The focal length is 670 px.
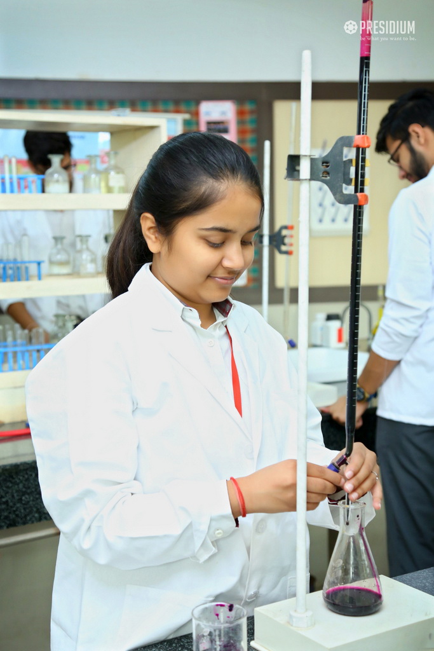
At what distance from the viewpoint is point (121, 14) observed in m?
3.18

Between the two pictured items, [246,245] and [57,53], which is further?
[57,53]

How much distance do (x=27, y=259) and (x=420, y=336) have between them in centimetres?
139

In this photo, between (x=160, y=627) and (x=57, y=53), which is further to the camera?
(x=57, y=53)

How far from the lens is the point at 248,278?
357 cm

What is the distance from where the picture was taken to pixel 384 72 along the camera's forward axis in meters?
3.66

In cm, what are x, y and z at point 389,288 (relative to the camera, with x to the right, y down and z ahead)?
(57, -12, 221)

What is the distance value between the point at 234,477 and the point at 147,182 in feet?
1.69

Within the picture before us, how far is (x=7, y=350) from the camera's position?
2205 mm

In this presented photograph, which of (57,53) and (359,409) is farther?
(57,53)

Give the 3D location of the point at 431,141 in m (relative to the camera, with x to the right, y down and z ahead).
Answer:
(0.69, -0.59, 2.15)

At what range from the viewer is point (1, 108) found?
310 cm

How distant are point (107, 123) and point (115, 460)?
166cm

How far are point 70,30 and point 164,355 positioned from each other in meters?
2.57

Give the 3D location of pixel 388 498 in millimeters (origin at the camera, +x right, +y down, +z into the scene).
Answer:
(583, 587, 2273)

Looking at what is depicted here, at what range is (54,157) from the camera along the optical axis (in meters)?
2.31

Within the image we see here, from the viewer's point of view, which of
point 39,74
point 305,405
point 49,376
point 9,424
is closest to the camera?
point 305,405

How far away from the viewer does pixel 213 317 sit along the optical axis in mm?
1203

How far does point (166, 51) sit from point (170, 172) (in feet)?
8.06

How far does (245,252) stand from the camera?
1041 millimetres

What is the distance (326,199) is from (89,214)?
1294 millimetres

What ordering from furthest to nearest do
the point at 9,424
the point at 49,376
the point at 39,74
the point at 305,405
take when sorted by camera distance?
1. the point at 39,74
2. the point at 9,424
3. the point at 49,376
4. the point at 305,405

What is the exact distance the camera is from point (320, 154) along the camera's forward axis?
11.4 feet
